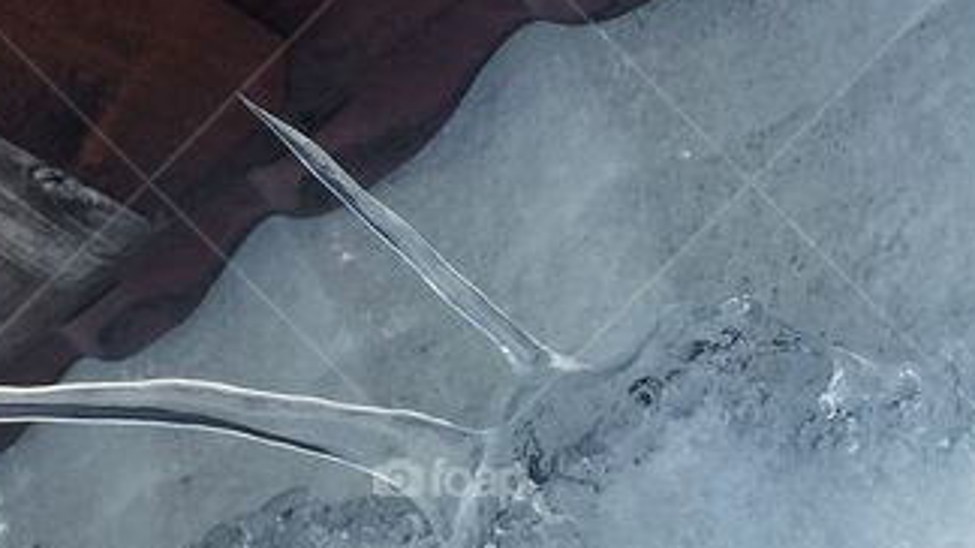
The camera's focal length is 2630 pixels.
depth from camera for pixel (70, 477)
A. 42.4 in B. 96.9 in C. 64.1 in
C
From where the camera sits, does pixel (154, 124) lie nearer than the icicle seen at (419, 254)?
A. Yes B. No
B
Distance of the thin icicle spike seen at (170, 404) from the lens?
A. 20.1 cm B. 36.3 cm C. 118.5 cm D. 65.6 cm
C
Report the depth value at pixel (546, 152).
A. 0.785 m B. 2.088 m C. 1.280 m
C
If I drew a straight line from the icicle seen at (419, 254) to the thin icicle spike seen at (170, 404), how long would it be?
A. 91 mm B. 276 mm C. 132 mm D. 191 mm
C
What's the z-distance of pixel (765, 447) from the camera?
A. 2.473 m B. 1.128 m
B
